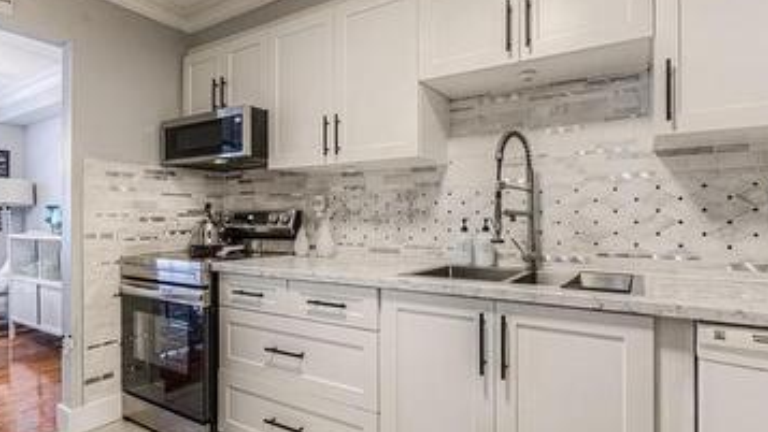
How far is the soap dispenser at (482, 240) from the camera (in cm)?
191.2
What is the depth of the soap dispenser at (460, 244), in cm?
199.5
